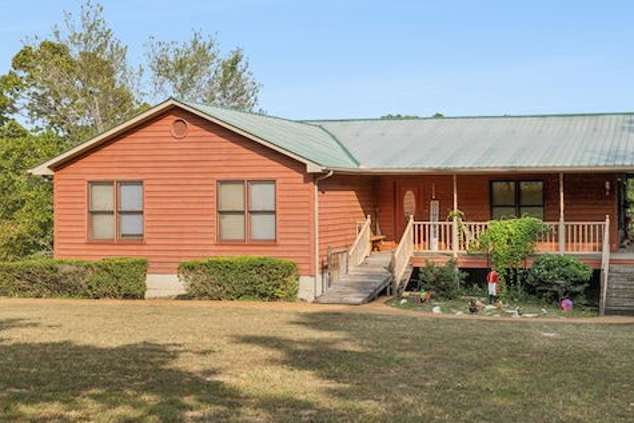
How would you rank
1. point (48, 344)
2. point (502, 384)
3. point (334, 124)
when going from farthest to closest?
point (334, 124)
point (48, 344)
point (502, 384)

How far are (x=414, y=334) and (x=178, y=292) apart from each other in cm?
995

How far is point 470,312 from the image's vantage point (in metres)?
20.8

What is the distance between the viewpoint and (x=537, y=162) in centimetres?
2457

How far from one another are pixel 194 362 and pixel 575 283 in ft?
41.4

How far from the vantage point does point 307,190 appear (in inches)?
921

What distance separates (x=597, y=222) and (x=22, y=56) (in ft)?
95.3

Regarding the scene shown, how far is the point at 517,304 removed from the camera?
876 inches

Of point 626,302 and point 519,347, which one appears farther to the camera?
point 626,302

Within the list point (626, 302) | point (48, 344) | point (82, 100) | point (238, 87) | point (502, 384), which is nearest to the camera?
point (502, 384)

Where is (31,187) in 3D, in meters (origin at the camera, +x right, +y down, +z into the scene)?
(-13.18, -1.12, 42.36)

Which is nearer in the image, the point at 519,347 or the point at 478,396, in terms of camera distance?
the point at 478,396

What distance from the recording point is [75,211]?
25581 millimetres

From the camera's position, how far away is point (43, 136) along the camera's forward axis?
130 ft

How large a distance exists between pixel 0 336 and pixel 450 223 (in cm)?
1326

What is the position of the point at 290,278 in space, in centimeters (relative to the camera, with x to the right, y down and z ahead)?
(-66, 166, 2267)

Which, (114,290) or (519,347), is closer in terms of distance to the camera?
(519,347)

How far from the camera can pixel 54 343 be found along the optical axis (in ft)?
48.3

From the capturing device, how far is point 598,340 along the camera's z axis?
15944 mm

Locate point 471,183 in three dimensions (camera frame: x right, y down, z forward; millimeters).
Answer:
(4686, -847, 27289)

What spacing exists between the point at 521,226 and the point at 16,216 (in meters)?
24.0

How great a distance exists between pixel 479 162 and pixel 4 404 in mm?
17478

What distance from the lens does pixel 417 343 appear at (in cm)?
1497
